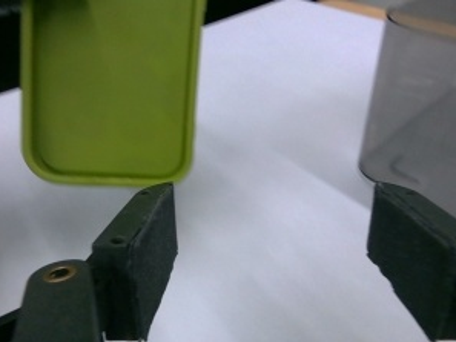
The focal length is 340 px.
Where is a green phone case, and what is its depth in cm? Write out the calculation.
Location: (111, 49)
Endpoints: (23, 92), (195, 92)
Span in the image = 195 - 23 = 172 px
Real span: about 7.3 cm
Distance = focal length * real span / span in the image = 340 * 7.3 / 172 = 14.4 cm
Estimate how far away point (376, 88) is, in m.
0.183
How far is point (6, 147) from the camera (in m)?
0.279
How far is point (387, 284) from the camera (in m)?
0.168
